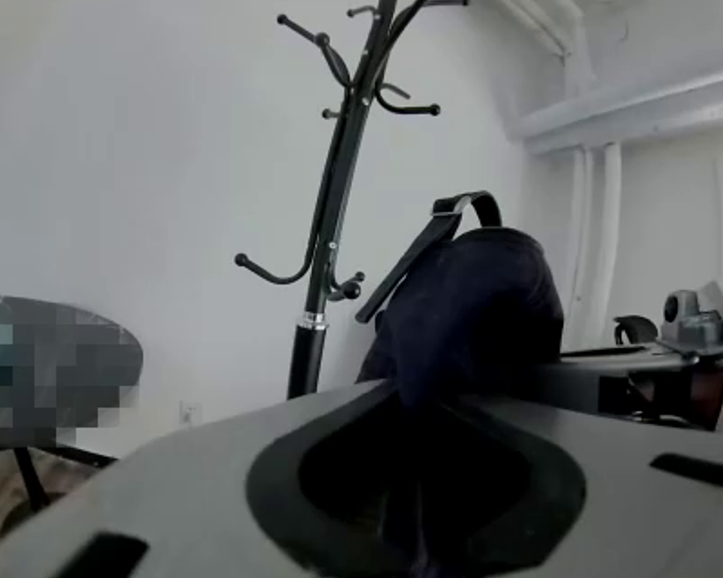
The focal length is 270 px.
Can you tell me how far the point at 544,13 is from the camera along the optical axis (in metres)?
0.915

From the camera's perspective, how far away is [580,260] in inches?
46.41

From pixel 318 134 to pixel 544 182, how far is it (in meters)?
1.480

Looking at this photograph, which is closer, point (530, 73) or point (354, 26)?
point (354, 26)

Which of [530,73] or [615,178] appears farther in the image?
[530,73]

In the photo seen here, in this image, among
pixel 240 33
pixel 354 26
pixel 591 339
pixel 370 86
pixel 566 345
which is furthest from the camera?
pixel 566 345

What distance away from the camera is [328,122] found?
97.3cm

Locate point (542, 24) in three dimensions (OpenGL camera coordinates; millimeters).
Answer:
(1086, 1639, -983)

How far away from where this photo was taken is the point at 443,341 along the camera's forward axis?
0.315 feet

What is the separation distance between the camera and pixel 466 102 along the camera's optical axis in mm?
1174

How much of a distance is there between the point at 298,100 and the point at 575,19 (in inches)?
67.26

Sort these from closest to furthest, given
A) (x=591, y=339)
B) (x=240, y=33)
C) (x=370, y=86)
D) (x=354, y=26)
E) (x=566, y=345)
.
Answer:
(x=370, y=86) < (x=240, y=33) < (x=354, y=26) < (x=591, y=339) < (x=566, y=345)

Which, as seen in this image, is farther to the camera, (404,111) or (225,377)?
(225,377)

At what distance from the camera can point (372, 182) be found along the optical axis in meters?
1.081

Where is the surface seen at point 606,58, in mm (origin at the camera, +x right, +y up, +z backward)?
(1420, 1338, -864)

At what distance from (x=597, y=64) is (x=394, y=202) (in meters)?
1.550

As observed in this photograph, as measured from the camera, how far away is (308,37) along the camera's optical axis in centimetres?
38.0

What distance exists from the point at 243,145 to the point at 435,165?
2.765 feet

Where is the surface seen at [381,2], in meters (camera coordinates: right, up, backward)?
(0.016, 0.554, -0.362)

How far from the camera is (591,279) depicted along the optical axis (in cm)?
113.4

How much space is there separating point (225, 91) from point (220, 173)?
0.316m

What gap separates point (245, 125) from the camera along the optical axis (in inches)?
34.47

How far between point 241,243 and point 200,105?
0.531 metres
